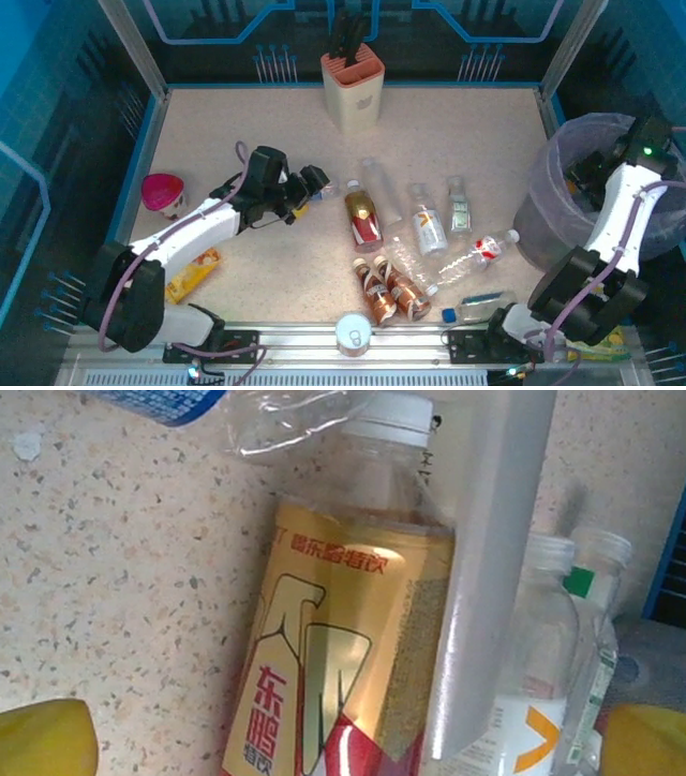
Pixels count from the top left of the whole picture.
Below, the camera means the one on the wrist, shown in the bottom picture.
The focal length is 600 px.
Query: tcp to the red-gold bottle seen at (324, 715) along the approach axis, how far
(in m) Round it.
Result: 0.07 meters
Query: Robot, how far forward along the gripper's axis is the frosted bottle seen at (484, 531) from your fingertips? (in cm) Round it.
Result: 14 centimeters
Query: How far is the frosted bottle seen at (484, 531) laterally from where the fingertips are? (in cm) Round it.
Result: right by 5 centimeters
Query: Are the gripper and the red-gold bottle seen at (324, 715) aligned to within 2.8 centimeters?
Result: no
